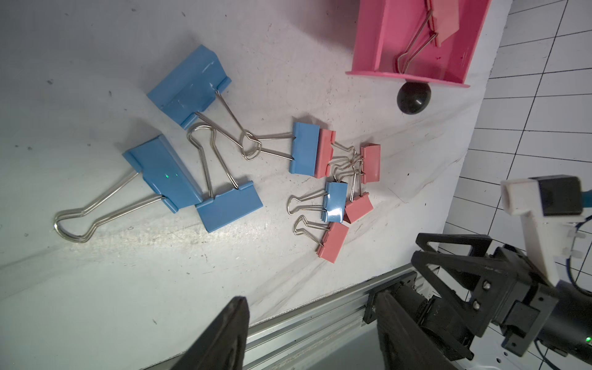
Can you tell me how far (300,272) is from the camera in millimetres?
279

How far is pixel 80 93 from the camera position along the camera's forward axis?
0.397ft

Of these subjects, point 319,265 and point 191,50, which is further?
point 319,265

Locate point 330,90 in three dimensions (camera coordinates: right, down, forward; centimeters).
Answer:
(2.9, -10.0, 23.2)

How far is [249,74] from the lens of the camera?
0.574 feet

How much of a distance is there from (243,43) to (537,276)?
1.009ft

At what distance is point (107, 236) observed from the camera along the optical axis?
145 mm

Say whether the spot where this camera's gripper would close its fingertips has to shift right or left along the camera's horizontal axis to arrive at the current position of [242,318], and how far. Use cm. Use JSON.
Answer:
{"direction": "left", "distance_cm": 2.7}

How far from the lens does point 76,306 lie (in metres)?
0.144

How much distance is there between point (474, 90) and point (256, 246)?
60.5cm

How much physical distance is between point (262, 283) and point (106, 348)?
5.27 inches

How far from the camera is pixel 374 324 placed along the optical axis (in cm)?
47.2

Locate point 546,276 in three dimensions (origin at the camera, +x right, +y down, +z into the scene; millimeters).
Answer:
(200, 70, 171)

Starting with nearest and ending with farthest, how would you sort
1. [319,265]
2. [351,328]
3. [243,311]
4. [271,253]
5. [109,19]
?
1. [243,311]
2. [109,19]
3. [271,253]
4. [319,265]
5. [351,328]

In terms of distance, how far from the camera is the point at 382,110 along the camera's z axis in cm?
30.0

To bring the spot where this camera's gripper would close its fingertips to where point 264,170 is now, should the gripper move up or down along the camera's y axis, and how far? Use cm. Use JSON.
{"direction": "up", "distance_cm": 6.4}

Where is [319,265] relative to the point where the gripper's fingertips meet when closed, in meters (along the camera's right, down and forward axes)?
(0.021, 0.057, 0.204)

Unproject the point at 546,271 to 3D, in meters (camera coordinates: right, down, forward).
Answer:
(0.198, 0.066, 0.169)

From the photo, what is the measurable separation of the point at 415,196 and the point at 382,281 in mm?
182

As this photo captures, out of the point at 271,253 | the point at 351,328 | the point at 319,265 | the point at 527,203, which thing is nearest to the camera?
the point at 527,203

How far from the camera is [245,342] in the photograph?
92mm

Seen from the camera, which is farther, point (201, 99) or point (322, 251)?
point (322, 251)

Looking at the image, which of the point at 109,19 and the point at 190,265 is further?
the point at 190,265

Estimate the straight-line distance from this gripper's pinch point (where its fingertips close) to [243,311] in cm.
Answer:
2.7

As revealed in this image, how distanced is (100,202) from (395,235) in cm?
43.9

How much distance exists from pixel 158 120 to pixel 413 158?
398mm

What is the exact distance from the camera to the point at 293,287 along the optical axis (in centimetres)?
27.8
